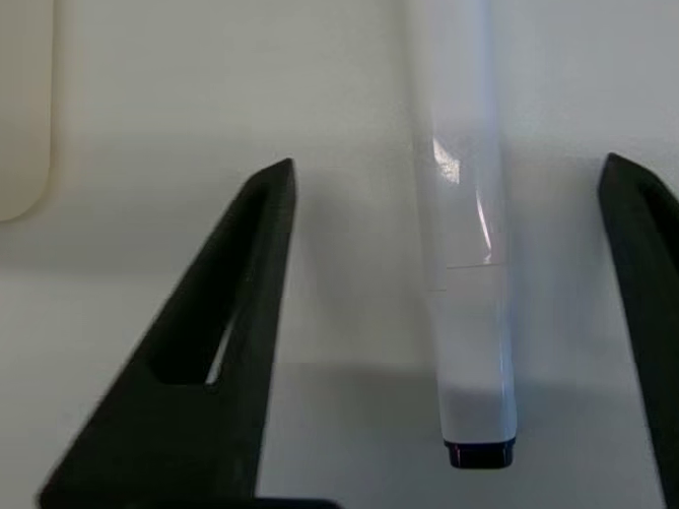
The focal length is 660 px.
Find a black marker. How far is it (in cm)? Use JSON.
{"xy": [458, 148], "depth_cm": 15.1}
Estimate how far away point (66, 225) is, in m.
0.171
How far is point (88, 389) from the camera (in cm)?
16.6
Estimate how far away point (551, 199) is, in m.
0.153
